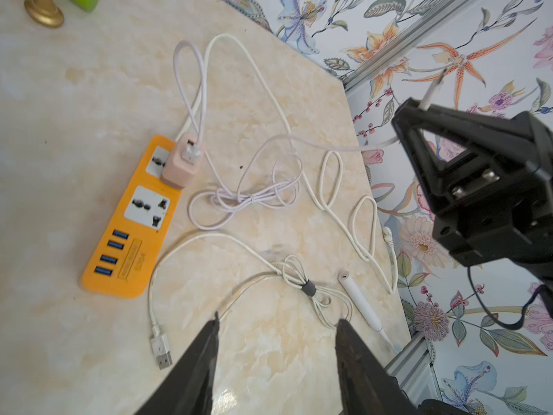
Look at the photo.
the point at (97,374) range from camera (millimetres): 204
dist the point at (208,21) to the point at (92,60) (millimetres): 225
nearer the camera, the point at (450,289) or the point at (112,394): point at (112,394)
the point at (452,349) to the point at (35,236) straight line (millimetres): 811
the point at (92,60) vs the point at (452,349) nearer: point at (92,60)
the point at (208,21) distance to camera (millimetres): 406
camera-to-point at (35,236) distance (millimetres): 200
